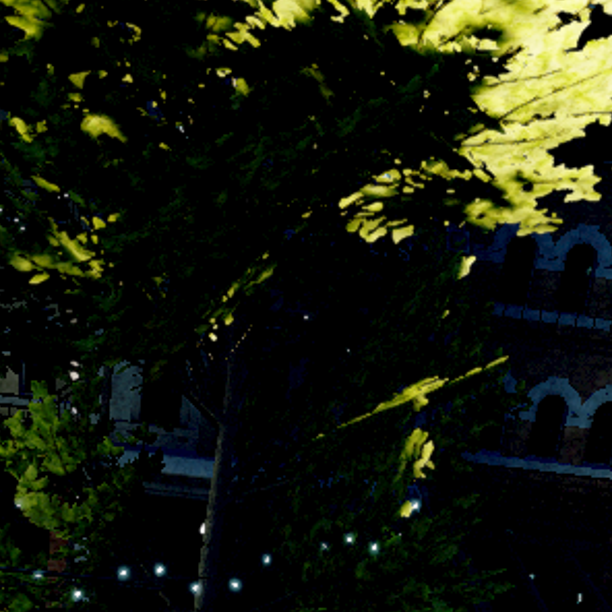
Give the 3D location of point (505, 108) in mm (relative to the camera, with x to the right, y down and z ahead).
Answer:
(1214, -1172, 3886)

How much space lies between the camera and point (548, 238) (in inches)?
399

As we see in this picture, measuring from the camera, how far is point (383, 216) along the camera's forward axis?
564cm

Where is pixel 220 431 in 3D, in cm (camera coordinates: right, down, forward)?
(-84, 131, 697)

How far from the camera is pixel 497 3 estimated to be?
3128mm

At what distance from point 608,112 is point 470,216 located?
1502 millimetres

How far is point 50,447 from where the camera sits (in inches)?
304

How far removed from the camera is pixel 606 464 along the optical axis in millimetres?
10762

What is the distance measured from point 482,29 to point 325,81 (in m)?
0.86

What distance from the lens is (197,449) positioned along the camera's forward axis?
10575 millimetres

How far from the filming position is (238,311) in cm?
636

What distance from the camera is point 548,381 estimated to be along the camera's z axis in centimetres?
1045

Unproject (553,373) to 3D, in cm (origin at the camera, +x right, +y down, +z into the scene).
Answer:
(411, 111, 1044)

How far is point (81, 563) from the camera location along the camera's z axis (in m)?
6.03
